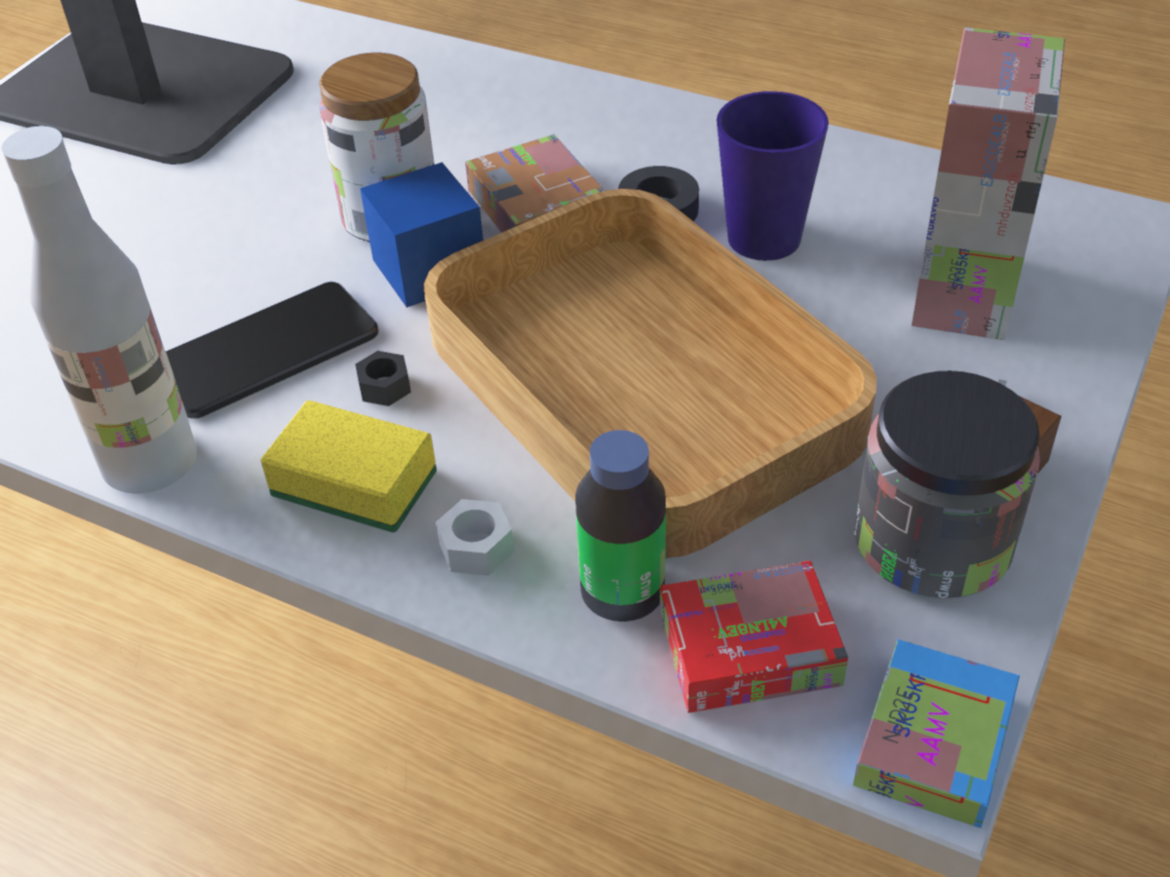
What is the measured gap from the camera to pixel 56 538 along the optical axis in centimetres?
174.6

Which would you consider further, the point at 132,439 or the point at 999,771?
the point at 132,439

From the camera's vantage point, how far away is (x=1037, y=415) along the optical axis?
81.4 centimetres

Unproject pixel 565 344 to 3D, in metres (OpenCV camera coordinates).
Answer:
(-0.013, -0.063, 0.929)

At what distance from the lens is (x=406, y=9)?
2675 mm

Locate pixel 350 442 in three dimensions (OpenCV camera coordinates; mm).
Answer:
(-139, 3, 828)

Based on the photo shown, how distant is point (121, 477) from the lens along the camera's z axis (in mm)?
841

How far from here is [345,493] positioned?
810 mm

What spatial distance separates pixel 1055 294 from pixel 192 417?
22.92 inches

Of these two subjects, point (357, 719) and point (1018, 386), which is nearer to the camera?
point (1018, 386)

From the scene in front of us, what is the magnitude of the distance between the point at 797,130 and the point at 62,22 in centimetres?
214.8

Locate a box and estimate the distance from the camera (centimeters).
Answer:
(752, 636), 72.5 centimeters

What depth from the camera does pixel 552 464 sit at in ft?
2.749

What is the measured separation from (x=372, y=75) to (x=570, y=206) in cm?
16.2

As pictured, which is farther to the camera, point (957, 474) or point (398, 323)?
point (398, 323)

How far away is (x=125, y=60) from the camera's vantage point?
1121 mm

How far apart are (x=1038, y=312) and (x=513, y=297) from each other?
14.05 inches

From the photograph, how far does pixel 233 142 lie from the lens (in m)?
1.121
